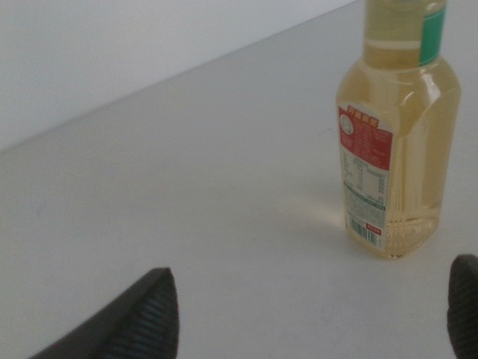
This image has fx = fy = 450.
Q1. How far is the bottle at (399, 90) from where the fingertips are (metres)? Answer in JSON.
A1. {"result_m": 0.147}

